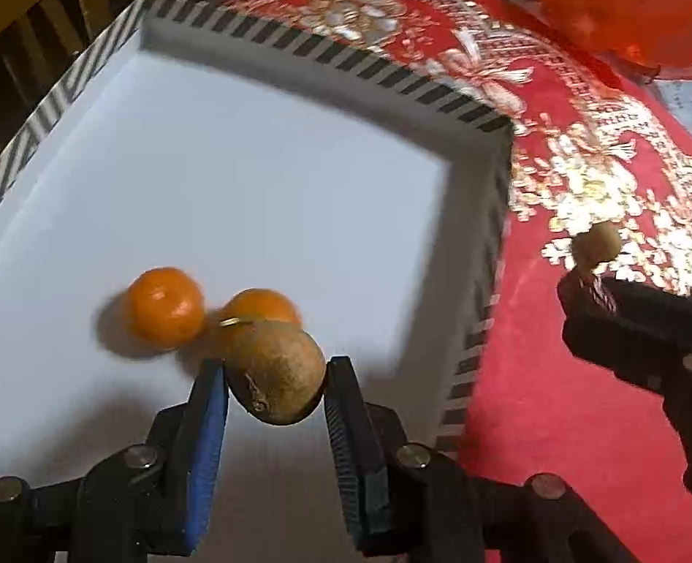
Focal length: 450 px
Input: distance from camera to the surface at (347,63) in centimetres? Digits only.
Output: 22.1
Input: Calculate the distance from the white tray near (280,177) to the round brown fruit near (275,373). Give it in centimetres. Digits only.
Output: 13.4
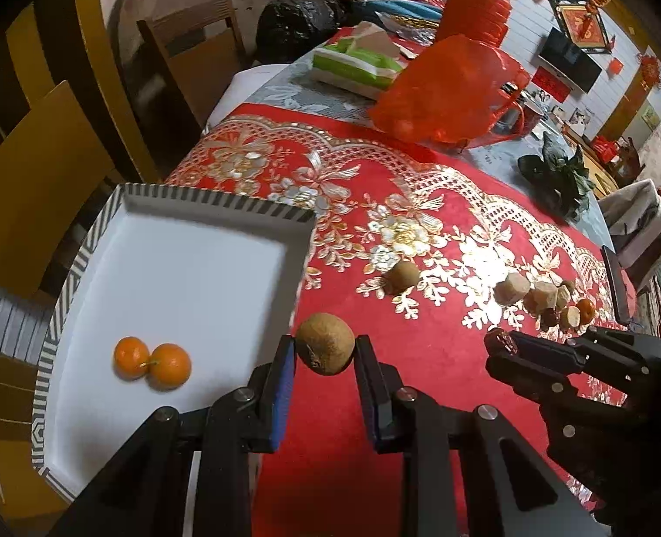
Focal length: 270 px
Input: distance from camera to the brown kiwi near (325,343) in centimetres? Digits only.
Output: 10.7
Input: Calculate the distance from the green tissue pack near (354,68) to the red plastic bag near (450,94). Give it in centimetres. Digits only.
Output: 18.1
